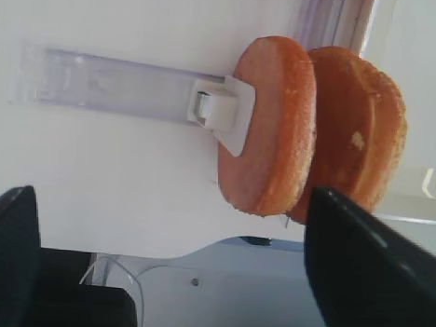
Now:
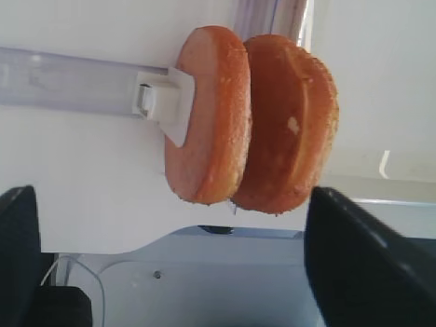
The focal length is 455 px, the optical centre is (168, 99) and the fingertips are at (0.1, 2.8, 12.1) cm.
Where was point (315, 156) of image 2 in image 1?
[381, 173]
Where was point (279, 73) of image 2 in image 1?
[343, 86]
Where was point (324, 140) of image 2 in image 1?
[391, 157]
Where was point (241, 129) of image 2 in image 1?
[305, 142]
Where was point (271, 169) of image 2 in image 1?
[331, 184]
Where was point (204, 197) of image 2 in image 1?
[262, 208]
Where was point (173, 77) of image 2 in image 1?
[231, 86]
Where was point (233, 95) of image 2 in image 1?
[298, 107]
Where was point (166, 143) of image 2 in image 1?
[220, 152]
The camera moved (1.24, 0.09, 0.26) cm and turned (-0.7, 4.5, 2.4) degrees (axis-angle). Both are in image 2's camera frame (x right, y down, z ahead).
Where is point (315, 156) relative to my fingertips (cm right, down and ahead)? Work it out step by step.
Match in image 1: (381, 173)
Lens distortion: small
Without the rotation = (381, 173) rotated by (0.7, -4.5, -2.4) degrees = (341, 157)
Disparity in x = 341 - 315 = 26 px
Pixels from centre = 341 - 168 = 173 px
Depth = (focal length * move right - pixels from centre * move ahead) / disparity = (455 * 1.24 - 173 * 0.26) / 26 = (564.2 - 44.98) / 26 = 519.22 / 26 = 20.0 cm
Right of the camera = (x - centre x) * depth / focal length = (315 - 168) * 20.0 / 455 = 6.5 cm
Down from the camera = (y - centre y) * depth / focal length = (156 - 99) * 20.0 / 455 = 2.5 cm
Offset = (right, down, depth) - fingertips = (6.5, 2.5, 20.0) - (0.1, 2.8, 12.1) = (6.4, -0.3, 7.9) cm
Between the fingers? no
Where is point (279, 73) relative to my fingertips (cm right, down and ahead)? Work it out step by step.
Match in image 1: (343, 86)
Lens distortion: small
Without the rotation = (343, 86) rotated by (0.7, -4.5, -2.4) degrees = (302, 74)
Disparity in x = 302 - 279 = 23 px
Pixels from centre = 302 - 168 = 134 px
Depth = (focal length * move right - pixels from centre * move ahead) / disparity = (455 * 1.24 - 134 * 0.26) / 23 = (564.2 - 34.84) / 23 = 529.36 / 23 = 23.0 cm
Right of the camera = (x - centre x) * depth / focal length = (279 - 168) * 23.0 / 455 = 5.6 cm
Down from the camera = (y - centre y) * depth / focal length = (73 - 99) * 23.0 / 455 = -1.3 cm
Offset = (right, down, depth) - fingertips = (5.6, -1.3, 23.0) - (0.1, 2.8, 12.1) = (5.5, -4.1, 10.9) cm
Between the fingers? no
